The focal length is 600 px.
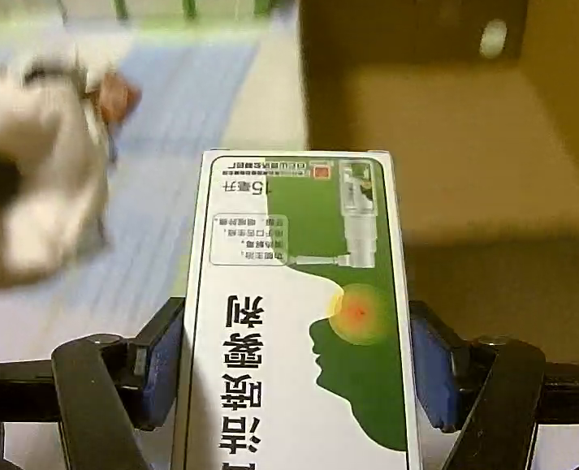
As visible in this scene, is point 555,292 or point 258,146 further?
point 258,146

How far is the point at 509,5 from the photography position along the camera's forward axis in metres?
0.501

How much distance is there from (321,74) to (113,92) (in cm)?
19.4

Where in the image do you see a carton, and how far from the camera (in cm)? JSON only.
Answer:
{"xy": [303, 312], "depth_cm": 13.4}

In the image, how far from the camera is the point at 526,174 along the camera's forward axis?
17.67 inches

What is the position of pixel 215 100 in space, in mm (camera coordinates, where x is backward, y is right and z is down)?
(-548, -68, -123)

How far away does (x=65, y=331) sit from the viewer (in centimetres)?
37.6

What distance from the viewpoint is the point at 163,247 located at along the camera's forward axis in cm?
42.6

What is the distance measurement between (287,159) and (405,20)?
0.407 metres

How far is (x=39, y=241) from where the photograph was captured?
0.711 feet

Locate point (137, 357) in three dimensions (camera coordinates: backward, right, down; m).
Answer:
(-0.102, -0.026, 0.022)

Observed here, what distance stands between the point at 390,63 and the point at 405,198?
0.169 meters

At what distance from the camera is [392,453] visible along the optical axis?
11.6 centimetres

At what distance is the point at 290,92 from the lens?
1.802ft

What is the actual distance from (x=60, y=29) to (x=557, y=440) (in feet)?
2.193

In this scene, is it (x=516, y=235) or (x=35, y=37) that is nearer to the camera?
(x=516, y=235)

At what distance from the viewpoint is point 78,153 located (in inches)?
8.58

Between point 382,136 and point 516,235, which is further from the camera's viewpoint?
point 382,136
